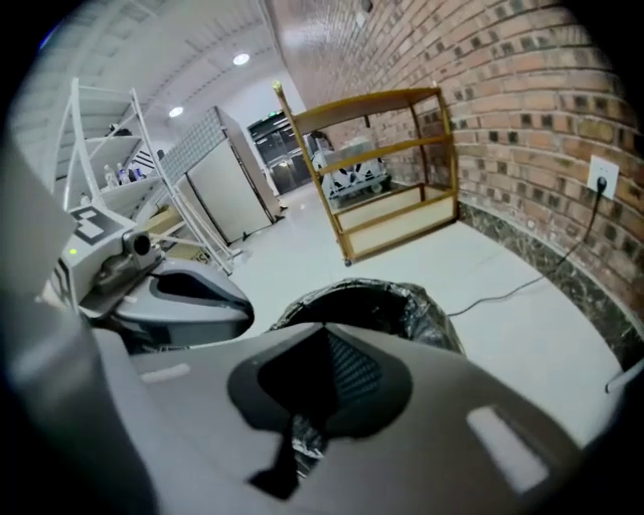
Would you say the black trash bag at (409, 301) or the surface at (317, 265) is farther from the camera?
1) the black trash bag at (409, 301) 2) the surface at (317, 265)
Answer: 2
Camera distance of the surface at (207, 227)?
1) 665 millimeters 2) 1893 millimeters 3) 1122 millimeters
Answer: 3
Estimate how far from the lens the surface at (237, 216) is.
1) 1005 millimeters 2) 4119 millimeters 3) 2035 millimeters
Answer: 3
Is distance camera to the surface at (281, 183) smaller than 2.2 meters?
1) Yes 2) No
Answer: 2
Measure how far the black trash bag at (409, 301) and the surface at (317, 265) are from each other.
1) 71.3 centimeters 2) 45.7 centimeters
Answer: 1
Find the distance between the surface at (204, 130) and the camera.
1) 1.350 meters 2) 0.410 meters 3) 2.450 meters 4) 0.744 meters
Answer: 1
